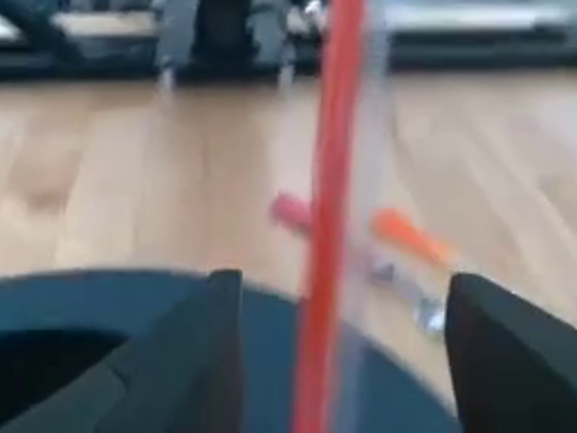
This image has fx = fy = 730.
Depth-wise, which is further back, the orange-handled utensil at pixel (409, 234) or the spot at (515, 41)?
The spot at (515, 41) is deeper.
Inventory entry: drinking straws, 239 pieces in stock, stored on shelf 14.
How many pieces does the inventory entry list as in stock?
239 pieces
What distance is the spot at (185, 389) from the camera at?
About 0.070 m.
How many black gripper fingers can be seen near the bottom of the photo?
Two
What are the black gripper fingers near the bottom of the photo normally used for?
They are used for grasping and holding objects.
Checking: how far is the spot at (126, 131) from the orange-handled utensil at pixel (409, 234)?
About 0.246 m, straight-line.
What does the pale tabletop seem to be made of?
It seems to be made of wood.
